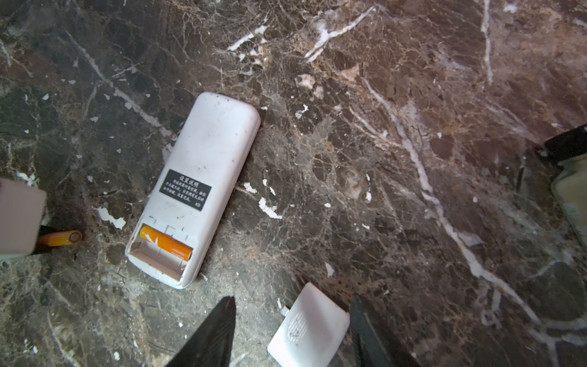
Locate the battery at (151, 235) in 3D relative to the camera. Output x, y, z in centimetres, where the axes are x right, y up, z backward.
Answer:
(-9.8, -2.9, -14.5)
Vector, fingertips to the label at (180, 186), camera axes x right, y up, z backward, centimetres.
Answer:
(-7.9, 5.3, -5.4)
